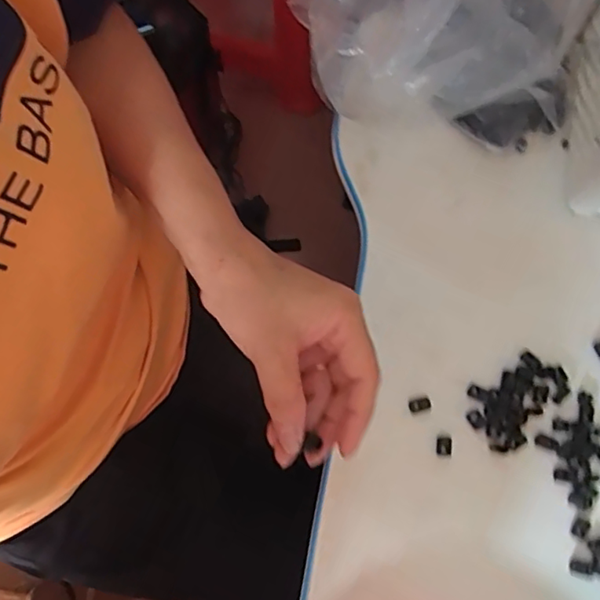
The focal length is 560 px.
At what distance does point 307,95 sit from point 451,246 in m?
0.723

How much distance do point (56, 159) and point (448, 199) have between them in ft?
1.050

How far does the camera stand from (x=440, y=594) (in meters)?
0.390

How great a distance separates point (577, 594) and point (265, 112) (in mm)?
1009

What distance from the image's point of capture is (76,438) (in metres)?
0.413

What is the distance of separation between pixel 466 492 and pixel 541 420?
0.077 metres

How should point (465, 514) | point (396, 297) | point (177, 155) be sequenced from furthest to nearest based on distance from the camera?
point (396, 297) > point (465, 514) > point (177, 155)

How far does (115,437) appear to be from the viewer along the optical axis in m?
0.448

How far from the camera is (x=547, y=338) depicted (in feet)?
1.414

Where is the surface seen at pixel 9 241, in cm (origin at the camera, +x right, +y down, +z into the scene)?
(-13.2, -2.7, 25.6)

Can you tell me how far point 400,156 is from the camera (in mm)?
473

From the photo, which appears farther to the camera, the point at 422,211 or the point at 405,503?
the point at 422,211

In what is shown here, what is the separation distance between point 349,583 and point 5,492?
25.2 centimetres

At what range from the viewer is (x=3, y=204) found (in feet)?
0.814

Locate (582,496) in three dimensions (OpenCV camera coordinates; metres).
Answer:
(0.203, 0.142, 0.406)

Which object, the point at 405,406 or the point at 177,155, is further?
the point at 405,406

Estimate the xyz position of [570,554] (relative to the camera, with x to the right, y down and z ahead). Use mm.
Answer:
(191, 180, 398)

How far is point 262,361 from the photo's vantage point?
0.300 m

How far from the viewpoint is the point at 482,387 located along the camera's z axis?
0.419 m

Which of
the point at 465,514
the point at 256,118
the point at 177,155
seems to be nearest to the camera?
the point at 177,155

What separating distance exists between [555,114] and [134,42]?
0.326m

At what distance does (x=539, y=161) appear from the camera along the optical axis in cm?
47.6

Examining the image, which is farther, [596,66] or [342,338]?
[596,66]
